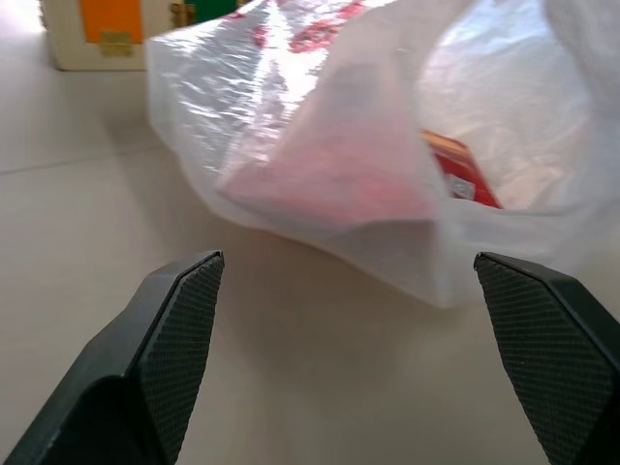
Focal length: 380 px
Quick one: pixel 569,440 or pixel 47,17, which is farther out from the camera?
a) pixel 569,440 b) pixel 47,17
b
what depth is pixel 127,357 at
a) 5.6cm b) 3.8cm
a
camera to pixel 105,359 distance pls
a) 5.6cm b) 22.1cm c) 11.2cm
a
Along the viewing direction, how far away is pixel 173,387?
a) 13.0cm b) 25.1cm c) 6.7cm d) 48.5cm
c
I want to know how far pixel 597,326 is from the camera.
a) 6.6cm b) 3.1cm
a
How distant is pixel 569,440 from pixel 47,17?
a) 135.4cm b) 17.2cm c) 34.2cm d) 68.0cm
c
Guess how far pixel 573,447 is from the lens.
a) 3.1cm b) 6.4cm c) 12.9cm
b
